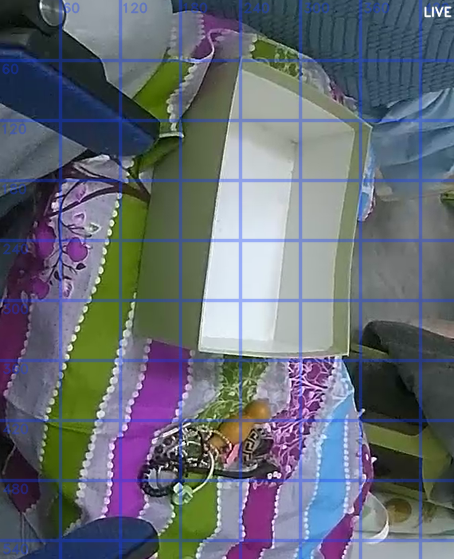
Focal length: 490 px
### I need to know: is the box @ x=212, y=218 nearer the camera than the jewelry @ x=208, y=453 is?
Yes

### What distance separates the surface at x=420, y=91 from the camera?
Roughly 55 cm

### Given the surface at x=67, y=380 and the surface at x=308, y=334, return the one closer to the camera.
The surface at x=67, y=380

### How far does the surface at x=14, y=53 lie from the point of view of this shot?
Roughly 7 cm

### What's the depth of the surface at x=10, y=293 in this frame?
Roughly 45 cm

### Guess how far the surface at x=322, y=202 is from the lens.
Roughly 51 cm

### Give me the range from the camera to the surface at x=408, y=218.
Roughly 149 cm

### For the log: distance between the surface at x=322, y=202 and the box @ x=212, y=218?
Roughly 19 cm

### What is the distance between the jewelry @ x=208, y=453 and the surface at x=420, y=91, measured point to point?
Roughly 50 cm

